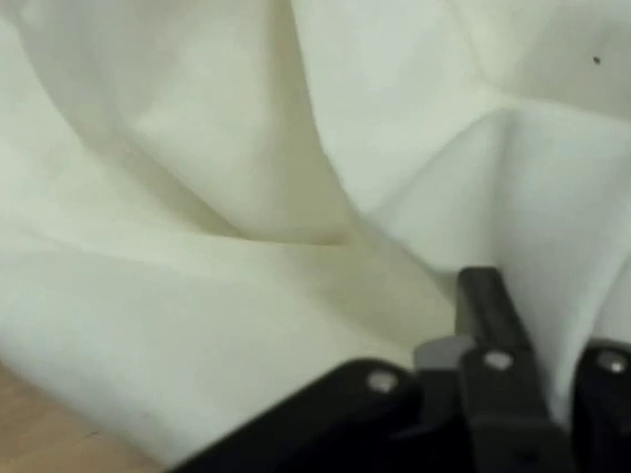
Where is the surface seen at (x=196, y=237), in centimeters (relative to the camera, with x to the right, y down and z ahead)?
(-3.7, 0.0, 25.8)

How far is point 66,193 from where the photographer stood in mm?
258

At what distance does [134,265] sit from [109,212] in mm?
19

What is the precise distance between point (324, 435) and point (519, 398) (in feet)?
0.096

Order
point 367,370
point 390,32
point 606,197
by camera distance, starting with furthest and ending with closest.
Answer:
1. point 390,32
2. point 606,197
3. point 367,370

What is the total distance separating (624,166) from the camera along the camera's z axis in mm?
142

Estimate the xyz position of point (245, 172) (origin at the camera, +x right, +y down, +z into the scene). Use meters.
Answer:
(-0.022, -0.020, 0.258)

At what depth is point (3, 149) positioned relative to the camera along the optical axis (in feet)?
0.843

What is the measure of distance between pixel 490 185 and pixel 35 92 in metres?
0.157

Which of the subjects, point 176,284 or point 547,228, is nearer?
point 547,228

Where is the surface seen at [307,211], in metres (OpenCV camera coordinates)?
(-0.002, -0.008, 0.255)

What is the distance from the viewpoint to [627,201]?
0.446 ft

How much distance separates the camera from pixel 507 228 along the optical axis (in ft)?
0.517

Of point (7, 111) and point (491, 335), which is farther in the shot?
point (7, 111)

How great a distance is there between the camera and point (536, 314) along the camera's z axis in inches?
5.61

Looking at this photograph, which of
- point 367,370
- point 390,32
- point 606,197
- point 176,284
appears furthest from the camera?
point 176,284

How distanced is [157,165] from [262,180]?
0.110 feet

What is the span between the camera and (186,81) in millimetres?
257

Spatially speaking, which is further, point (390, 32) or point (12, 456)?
point (12, 456)

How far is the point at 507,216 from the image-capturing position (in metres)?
0.159

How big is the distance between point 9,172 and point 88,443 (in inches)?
3.53

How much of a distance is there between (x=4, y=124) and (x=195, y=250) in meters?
0.070

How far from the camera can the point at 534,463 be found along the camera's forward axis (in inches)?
3.66
